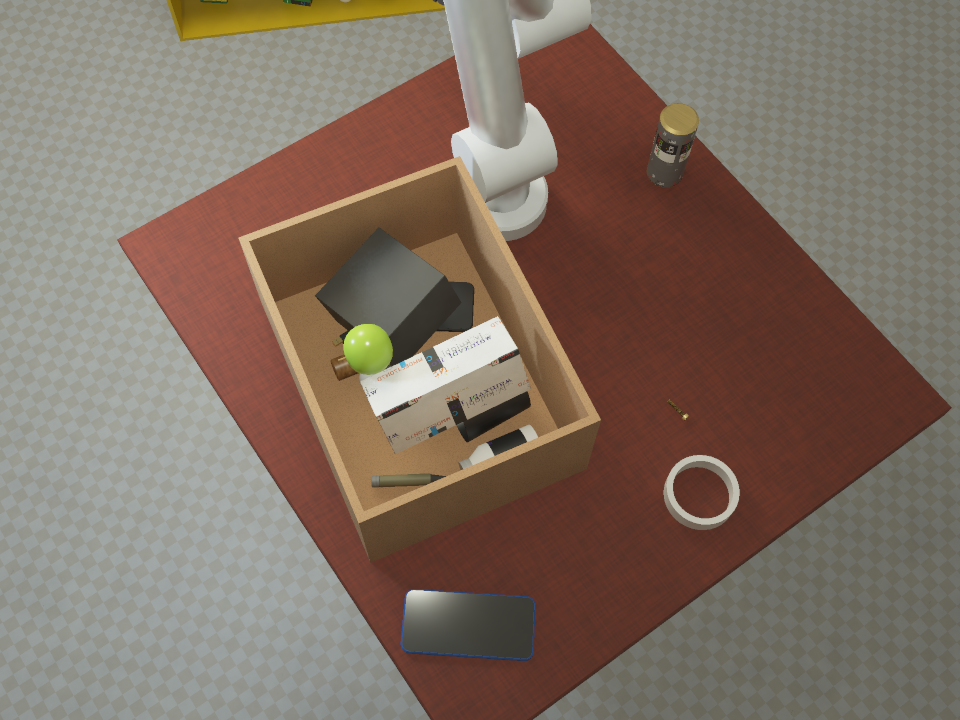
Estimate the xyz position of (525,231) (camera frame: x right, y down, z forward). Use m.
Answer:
(0.064, -0.180, 1.584)

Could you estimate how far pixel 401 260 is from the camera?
56.61 inches

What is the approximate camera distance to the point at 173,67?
2629 millimetres

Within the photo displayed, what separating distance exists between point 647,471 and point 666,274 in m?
0.29

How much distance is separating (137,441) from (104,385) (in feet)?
0.48

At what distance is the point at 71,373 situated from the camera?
2.30 metres

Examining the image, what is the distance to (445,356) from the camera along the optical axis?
1357mm

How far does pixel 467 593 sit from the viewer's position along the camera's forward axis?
137.7cm

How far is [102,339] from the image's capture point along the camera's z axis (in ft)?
7.65

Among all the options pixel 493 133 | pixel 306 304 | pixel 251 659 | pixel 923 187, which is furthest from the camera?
pixel 923 187

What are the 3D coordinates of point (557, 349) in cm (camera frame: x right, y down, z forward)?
(9.2, -1.2, 133.7)

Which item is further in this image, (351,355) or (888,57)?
(888,57)

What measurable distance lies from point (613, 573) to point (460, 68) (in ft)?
2.14

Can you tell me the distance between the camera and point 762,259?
1.59m

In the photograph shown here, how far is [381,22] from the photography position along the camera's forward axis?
2693 mm

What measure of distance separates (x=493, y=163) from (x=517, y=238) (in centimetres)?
16.2

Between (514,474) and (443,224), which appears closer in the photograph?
(514,474)
